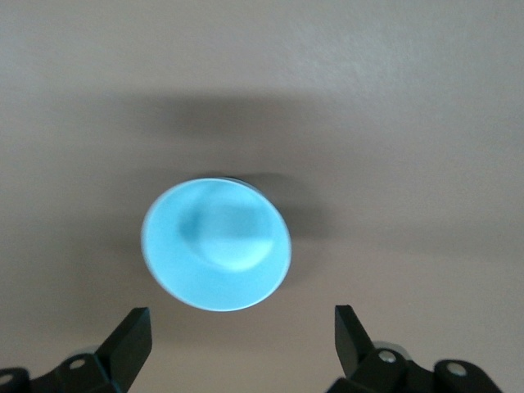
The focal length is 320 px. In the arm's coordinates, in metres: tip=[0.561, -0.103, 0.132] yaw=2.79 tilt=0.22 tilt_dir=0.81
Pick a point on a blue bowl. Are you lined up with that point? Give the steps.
Blue bowl: at (217, 241)
Going straight down, the gripper lands at: (263, 215)
Gap right in the picture ≈ -0.045 m
Gap up in the picture ≈ -0.029 m
Picture right, in the arm's axes = (cos(yaw), sin(yaw)) = (cos(2.79), sin(2.79)) = (-0.939, 0.344)
Picture up, in the arm's axes = (-sin(yaw), cos(yaw)) = (-0.344, -0.939)
Move = gap right × picture right + gap up × picture up = -0.045 × (-0.939, 0.344) + (-0.029) × (-0.344, -0.939) = (0.052, 0.012) m
Goal = tip + move = (0.561, -0.103) + (0.052, 0.012) = (0.613, -0.091) m
Length of the move = √(0.052² + 0.012²) = 0.053 m
Lined up (within 0.02 m)? 0.053 ≥ 0.02, so no
